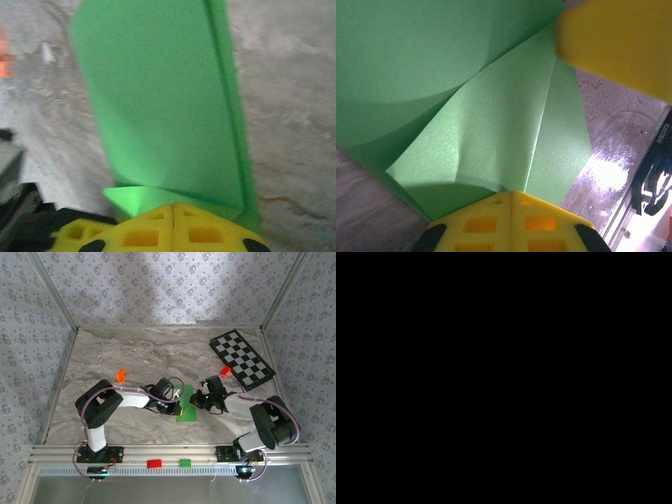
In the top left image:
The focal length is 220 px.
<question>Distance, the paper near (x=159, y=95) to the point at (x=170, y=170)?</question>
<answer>about 3.7 cm</answer>
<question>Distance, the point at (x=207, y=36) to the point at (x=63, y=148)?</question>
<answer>about 18.2 cm</answer>
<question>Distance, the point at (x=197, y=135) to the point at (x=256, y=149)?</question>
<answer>about 2.6 cm</answer>
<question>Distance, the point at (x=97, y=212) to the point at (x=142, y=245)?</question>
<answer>about 13.5 cm</answer>
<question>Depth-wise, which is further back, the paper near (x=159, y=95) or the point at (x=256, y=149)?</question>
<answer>the paper near (x=159, y=95)</answer>
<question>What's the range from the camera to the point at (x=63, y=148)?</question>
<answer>about 21.2 cm</answer>
